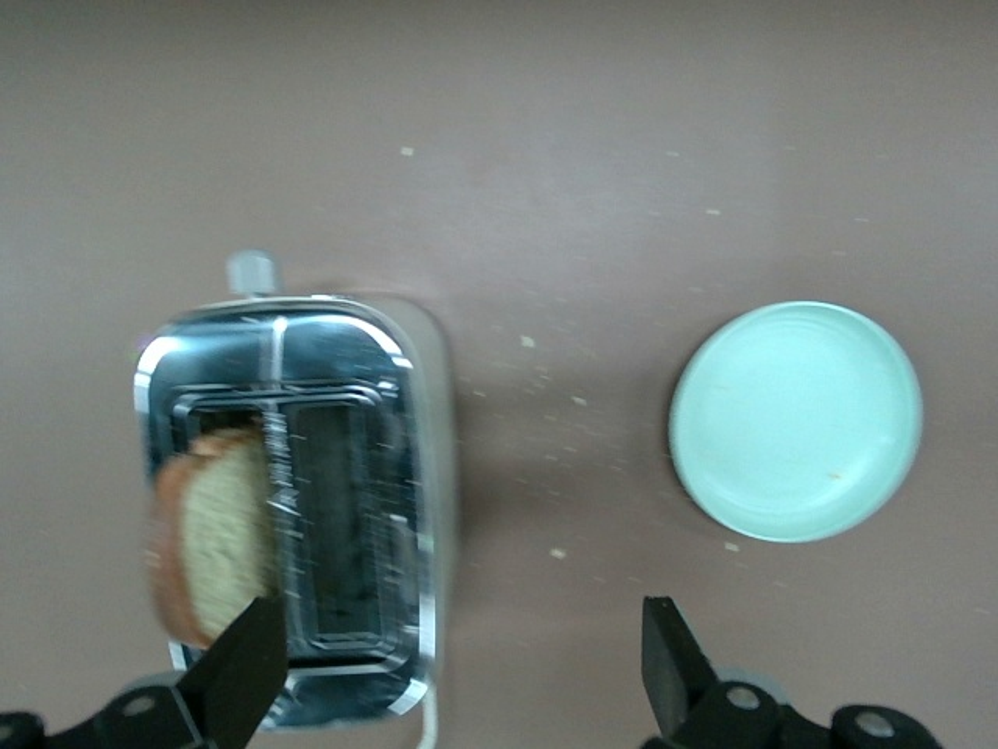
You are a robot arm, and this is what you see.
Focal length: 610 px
(1) the blue plate how wide
I need it in centimetres.
Solution: Around 21 cm, I'd say.
